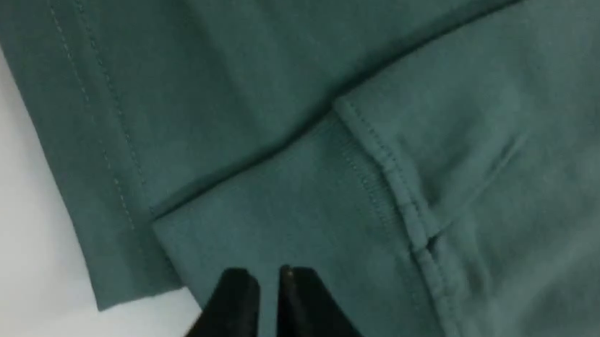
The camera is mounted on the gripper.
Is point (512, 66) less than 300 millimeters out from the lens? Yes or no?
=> Yes
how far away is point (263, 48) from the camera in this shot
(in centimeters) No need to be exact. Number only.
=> 15
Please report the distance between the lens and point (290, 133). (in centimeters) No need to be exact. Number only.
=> 16
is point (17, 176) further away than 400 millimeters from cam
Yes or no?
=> No
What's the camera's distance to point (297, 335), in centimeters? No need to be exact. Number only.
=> 9
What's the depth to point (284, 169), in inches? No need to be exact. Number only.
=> 6
